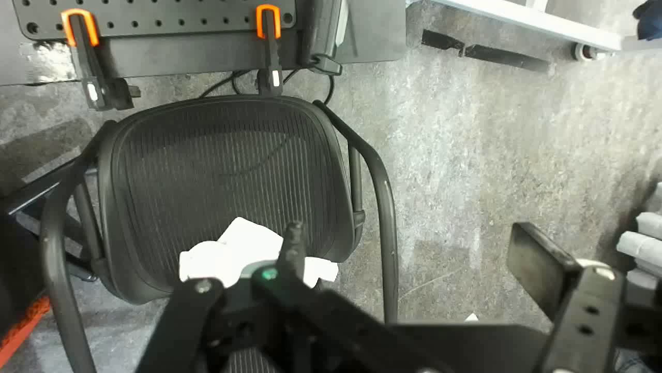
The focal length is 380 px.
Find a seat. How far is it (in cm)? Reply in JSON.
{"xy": [212, 159], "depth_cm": 80.3}
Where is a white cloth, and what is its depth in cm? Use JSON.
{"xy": [246, 245], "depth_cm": 81.9}
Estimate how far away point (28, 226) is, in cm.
116.6
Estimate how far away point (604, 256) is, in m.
1.785
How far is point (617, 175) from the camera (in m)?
1.692
